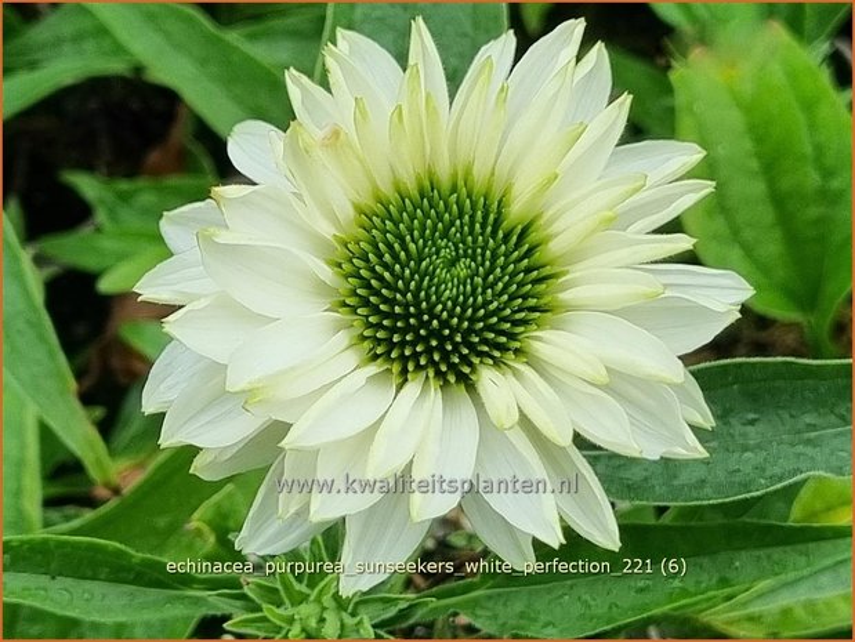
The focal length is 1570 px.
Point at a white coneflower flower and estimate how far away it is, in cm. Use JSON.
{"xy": [435, 301], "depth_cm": 22.8}
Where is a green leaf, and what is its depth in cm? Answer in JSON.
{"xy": [167, 512], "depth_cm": 27.5}
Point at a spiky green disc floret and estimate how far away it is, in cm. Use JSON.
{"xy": [444, 283], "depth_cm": 22.8}
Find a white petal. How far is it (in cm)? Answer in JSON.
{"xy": [265, 275], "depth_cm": 21.1}
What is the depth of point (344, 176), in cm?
22.2
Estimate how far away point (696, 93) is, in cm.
27.7
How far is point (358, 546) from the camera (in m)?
0.22
